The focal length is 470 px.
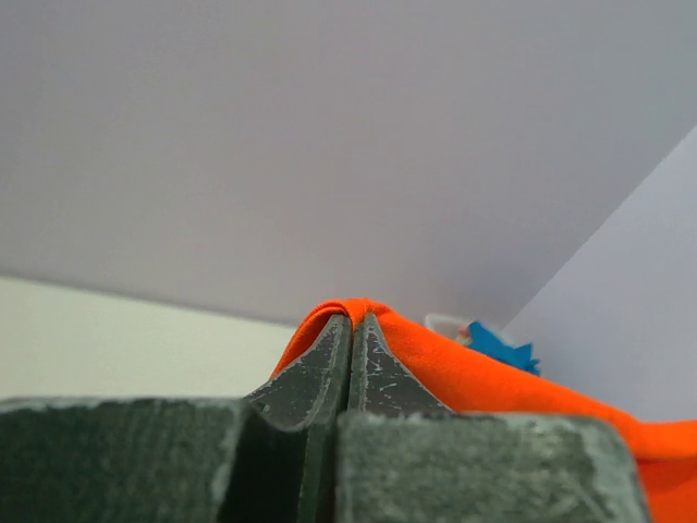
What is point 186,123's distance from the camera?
666 mm

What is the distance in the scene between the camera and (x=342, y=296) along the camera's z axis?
3.163 ft

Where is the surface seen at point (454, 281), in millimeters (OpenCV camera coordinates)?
(232, 44, 1012)

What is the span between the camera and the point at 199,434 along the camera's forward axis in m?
0.033

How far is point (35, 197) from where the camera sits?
690 mm

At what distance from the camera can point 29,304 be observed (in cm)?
72.0

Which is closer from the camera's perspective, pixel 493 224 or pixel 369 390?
pixel 369 390

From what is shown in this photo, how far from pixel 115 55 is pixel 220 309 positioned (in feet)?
1.551

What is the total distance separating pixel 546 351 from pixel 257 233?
699 mm

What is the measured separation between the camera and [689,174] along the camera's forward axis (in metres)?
0.864

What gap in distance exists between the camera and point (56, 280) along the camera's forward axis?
2.578 feet

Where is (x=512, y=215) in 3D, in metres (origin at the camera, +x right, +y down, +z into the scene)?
(0.328, -0.092, 0.920)

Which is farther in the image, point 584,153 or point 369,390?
point 584,153

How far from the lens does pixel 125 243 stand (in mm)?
772

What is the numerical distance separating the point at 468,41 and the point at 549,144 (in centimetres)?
26.3

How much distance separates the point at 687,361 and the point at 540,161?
1.452ft

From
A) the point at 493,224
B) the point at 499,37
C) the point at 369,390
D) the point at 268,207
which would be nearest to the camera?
the point at 369,390

